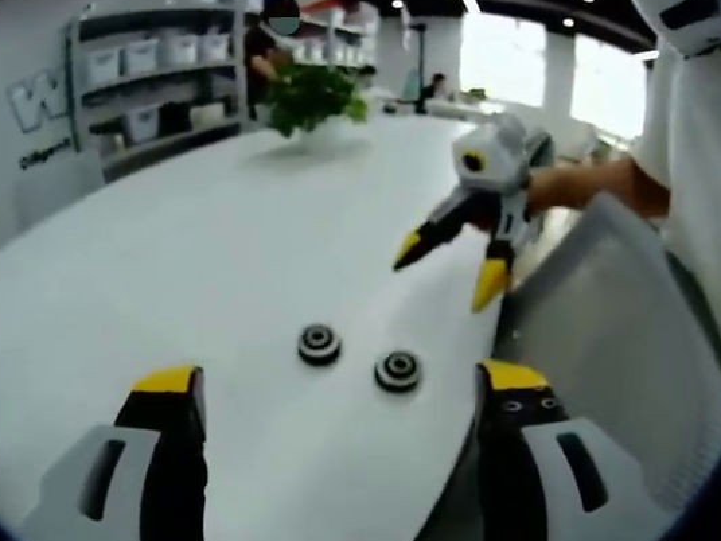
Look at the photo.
The small metal wheel at (319, 347) appears at a camera distance of 26 cm.
Side to side, the width of the small metal wheel at (319, 347) is about 4 cm.
As far as I can tell, the green plant at (311, 93) is 75 cm from the camera.
